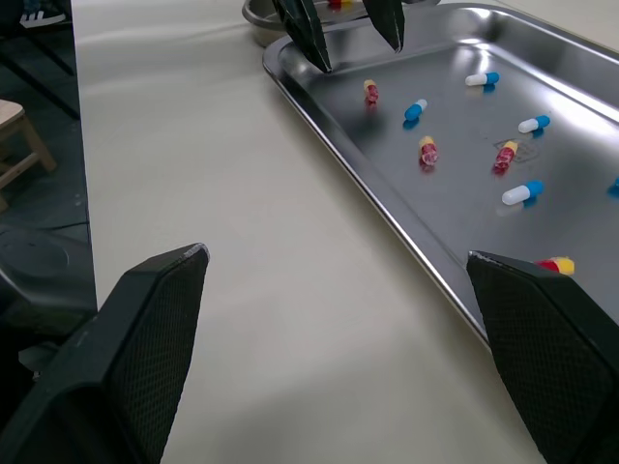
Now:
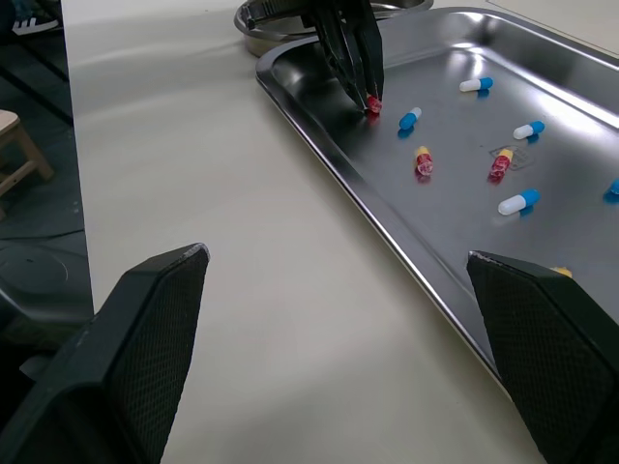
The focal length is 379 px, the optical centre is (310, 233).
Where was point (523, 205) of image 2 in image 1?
[527, 195]
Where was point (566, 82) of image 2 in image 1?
[574, 79]
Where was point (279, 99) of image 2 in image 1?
[286, 88]
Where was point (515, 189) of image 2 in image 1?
[519, 181]
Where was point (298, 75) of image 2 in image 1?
[305, 65]
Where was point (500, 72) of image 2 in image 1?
[507, 68]
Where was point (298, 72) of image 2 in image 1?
[305, 62]
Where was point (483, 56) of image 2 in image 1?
[489, 52]
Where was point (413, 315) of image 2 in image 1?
[415, 299]
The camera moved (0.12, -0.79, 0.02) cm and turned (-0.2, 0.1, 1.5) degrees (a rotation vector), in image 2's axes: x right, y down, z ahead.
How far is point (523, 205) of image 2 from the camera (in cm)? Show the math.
In image 1: (527, 195)
Lens distortion: small
Without the rotation = (527, 195) rotated by (0.2, -0.1, -1.5) degrees = (525, 188)
Disparity in y = 188 - 205 = -17 px
Pixels from centre = 188 - 233 = -45 px
Depth = (focal length * move down - pixels from centre * move ahead) / disparity = (379 * (-0.79) - (-45) * 0.02) / (-17) = (-299.41 - (-0.9)) / (-17) = -298.51 / (-17) = 17.6 cm
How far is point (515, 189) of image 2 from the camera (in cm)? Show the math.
In image 1: (519, 181)
Lens distortion: small
Without the rotation = (519, 181) rotated by (0.2, -0.1, -1.5) degrees = (517, 174)
Disparity in y = 174 - 189 = -15 px
Pixels from centre = 174 - 233 = -59 px
Depth = (focal length * move down - pixels from centre * move ahead) / disparity = (379 * (-0.79) - (-59) * 0.02) / (-15) = (-299.41 - (-1.18)) / (-15) = -298.23 / (-15) = 19.9 cm
